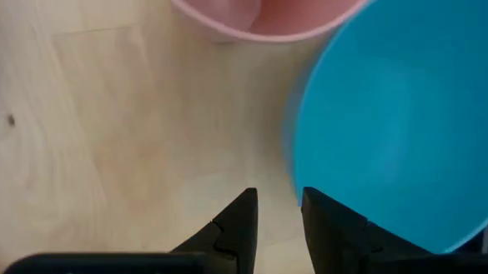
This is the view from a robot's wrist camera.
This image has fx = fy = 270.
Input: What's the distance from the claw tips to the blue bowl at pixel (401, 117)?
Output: 138 mm.
